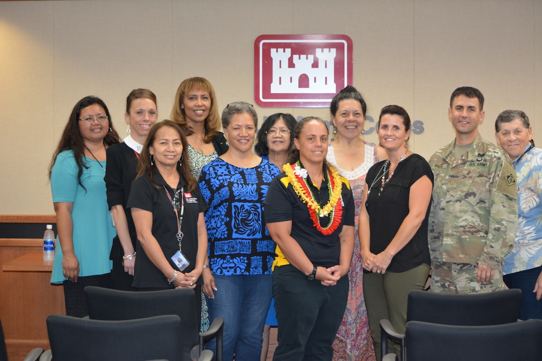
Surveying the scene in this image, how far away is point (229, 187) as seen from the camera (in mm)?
2756

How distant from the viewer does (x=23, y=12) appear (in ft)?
18.7

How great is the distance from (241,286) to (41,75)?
428 centimetres

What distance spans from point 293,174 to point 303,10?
3560mm

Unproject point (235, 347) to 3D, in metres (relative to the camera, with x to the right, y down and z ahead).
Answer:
(-0.21, 0.96, 2.83)

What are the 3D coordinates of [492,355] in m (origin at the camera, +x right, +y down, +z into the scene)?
(0.68, 0.54, 1.52)

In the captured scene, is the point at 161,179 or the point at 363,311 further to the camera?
the point at 363,311

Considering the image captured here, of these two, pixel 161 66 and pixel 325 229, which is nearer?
pixel 325 229

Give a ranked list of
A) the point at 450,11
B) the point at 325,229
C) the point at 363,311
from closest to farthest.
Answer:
the point at 325,229 < the point at 363,311 < the point at 450,11

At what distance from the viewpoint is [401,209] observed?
2.75 m

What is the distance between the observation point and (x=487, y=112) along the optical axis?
569 centimetres

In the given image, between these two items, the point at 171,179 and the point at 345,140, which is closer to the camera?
the point at 171,179

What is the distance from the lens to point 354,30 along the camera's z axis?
5648 millimetres

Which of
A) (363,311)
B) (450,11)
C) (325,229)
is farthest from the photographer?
(450,11)

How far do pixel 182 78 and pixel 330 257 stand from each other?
381 centimetres

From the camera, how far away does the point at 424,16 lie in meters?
5.62

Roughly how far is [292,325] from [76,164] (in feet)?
5.17

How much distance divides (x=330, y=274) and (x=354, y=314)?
69 cm

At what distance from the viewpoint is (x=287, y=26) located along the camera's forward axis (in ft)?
18.5

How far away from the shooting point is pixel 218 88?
18.8 ft

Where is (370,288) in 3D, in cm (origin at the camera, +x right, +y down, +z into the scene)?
(57, 62, 281)

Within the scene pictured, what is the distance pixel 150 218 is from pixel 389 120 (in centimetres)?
144

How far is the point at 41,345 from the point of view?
12.9 feet
